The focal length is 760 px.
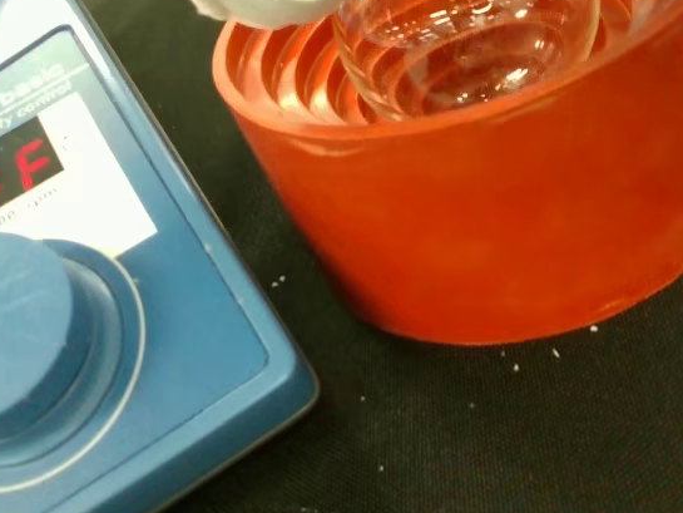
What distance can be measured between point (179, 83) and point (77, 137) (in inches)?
4.71

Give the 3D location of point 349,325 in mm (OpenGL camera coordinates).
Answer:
(2, -14, -153)

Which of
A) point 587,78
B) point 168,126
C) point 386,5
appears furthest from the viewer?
point 168,126

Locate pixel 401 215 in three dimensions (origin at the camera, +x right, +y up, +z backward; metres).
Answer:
(0.009, 0.007, -0.120)

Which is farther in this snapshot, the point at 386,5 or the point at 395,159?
the point at 386,5

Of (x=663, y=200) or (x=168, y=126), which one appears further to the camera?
(x=168, y=126)

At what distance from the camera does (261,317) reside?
120 millimetres

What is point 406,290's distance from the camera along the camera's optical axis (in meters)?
0.134

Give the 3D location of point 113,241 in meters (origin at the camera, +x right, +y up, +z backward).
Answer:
(-0.038, 0.003, -0.130)

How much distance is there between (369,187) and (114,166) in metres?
0.049

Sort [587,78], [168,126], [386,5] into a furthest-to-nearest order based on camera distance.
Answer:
[168,126]
[386,5]
[587,78]

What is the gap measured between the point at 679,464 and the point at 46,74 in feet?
0.437

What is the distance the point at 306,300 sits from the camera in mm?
163

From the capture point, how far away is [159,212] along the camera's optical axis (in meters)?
0.131

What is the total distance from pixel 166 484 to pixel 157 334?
23 millimetres

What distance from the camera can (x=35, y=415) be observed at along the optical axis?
0.363 ft

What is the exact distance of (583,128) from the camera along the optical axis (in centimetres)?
10.8

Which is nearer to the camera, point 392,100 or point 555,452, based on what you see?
point 555,452

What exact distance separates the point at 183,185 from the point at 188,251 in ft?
0.045

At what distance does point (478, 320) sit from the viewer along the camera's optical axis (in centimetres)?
13.3

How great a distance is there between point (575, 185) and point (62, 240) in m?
0.085

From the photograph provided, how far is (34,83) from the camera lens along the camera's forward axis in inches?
6.06

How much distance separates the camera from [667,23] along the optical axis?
0.104 metres
